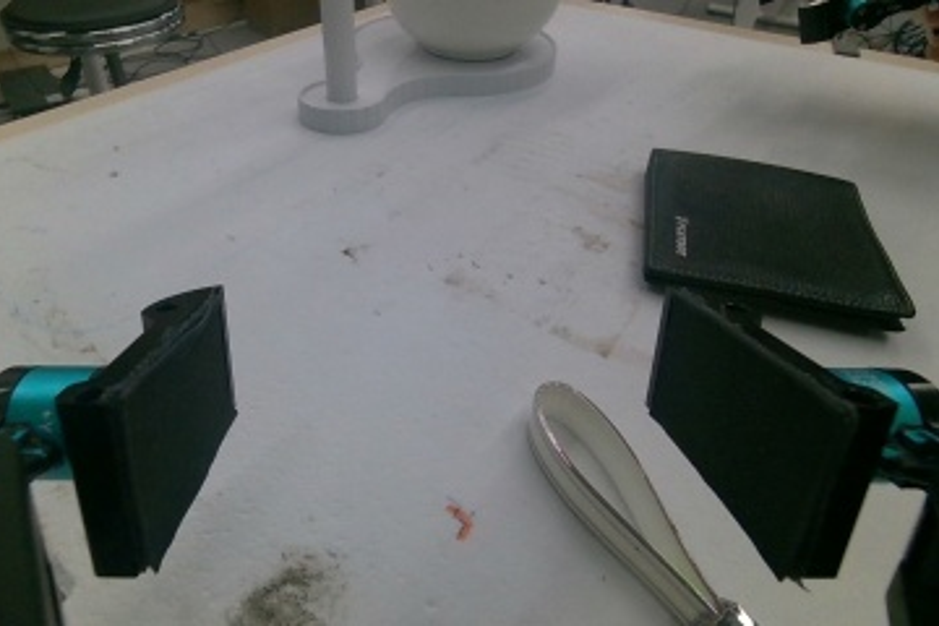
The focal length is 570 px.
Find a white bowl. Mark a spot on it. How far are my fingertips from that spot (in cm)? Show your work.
Where the fingertips would meet: at (442, 345), depth ≈ 11.2 cm
White bowl: at (465, 29), depth ≈ 38.6 cm
Forward = object depth − fingertip depth = 38.6 − 11.2 = 27.4 cm
Right of the fingertips ≈ 4.2 cm
Down from the fingertips ≈ -20.0 cm
Distance = √(forward² + right² + down²) = √(27.4² + 4.2² + (-20.0)²) = 34.2 cm
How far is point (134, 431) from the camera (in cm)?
6.9
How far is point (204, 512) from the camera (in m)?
0.165
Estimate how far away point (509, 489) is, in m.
0.173
